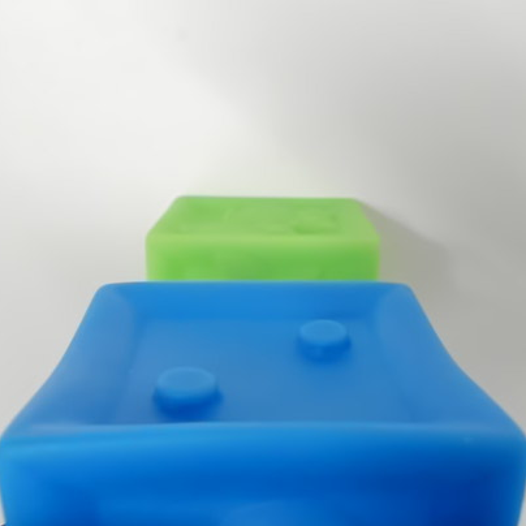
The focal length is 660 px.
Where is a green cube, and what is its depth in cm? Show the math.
Pixel: (207, 236)
Endpoints: (147, 238), (378, 238)
Size in pixels = 378 - 147 = 231 px
True size ≈ 5.2 cm
Depth = focal length × true size / size in pixels = 660 × 5.2 / 231 = 14.9 cm
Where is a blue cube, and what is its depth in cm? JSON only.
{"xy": [231, 438], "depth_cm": 7.0}
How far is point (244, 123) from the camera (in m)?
0.191
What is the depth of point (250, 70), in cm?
18.7
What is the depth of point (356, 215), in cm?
17.5
